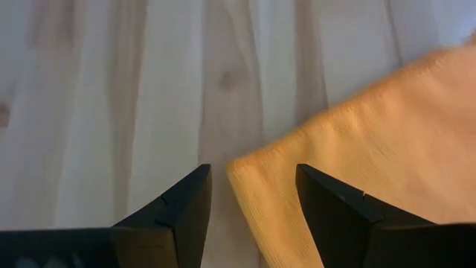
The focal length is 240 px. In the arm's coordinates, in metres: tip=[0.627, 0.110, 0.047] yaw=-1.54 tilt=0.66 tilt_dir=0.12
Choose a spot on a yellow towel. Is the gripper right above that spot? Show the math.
Yellow towel: pixel (390, 141)
Where the gripper would land: (258, 182)
Error right in the picture ≈ 0.083 m
Error up in the picture ≈ 0.024 m
Picture right, in the arm's axes = (cos(yaw), sin(yaw)) = (cos(-1.54), sin(-1.54)) = (0.031, -1.000)
Picture up, in the arm's axes = (-sin(yaw), cos(yaw)) = (1.000, 0.031)
Move = error right × picture right + error up × picture up = 0.083 × (0.031, -1.000) + 0.024 × (1.000, 0.031) = (0.027, -0.082) m
Target = tip + move = (0.627, 0.110) + (0.027, -0.082) = (0.654, 0.028) m
Distance to move = √(0.027² + (-0.082)²) = 0.086 m
Lined up (within 0.02 m)? 0.086 ≥ 0.02, so no
